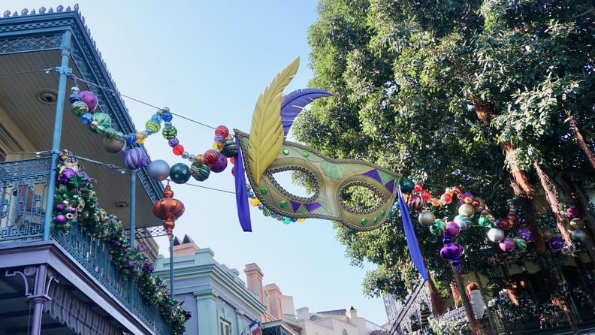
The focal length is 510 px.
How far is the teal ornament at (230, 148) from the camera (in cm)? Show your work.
Edge pixels: (229, 139), (229, 157)
True size ~ 28.1 cm
Apparent size = 157 - 139 = 18 px
Distance = focal length * true size / apparent size = 510 * 28.1 / 18 = 796.2 cm
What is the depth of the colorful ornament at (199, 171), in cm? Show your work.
Edge pixels: (190, 172), (210, 172)
True size ~ 31.7 cm
Apparent size = 210 - 190 = 20 px
Distance = focal length * true size / apparent size = 510 * 31.7 / 20 = 808.4 cm
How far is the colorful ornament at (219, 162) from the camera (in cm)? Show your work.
Edge pixels: (224, 156), (213, 172)
True size ~ 30.4 cm
Apparent size = sqrt((224 - 213)**2 + (172 - 156)**2) = 19 px
Distance = focal length * true size / apparent size = 510 * 30.4 / 19 = 816.0 cm
